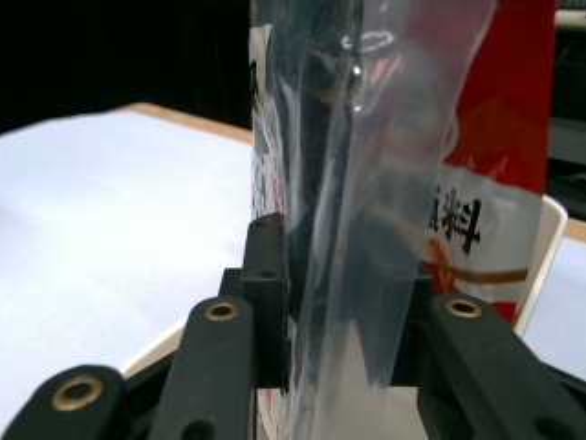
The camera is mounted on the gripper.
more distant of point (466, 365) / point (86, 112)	point (86, 112)
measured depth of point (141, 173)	47.1 cm
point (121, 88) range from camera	145.2 cm
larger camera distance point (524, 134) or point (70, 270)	point (70, 270)
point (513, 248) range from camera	17.0 cm
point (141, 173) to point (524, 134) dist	42.1 cm
